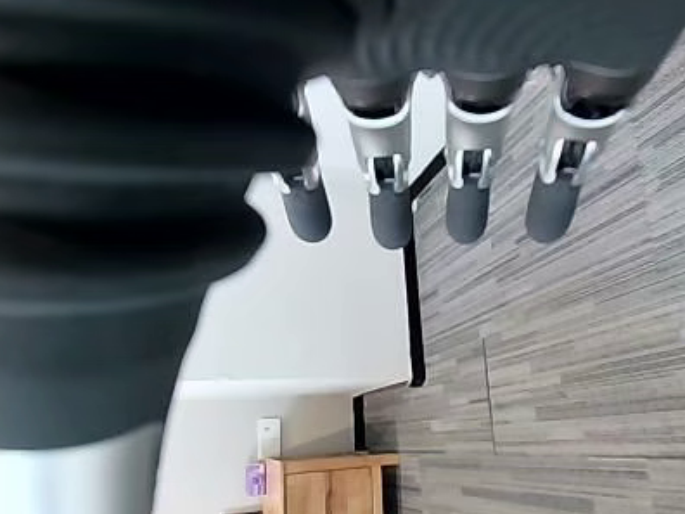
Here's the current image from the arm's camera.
The depth at point (502, 317) is 124.3 centimetres.
The depth at point (652, 102) is 89.9 centimetres.
The depth at point (345, 336) is 159.6 centimetres.
The depth at point (675, 319) is 80.4 centimetres.
The depth at point (303, 464) is 163.7 centimetres.
The depth at point (441, 57) is 9.2 centimetres.
The distance from the camera to point (585, 507) comes out to 92.5 centimetres.
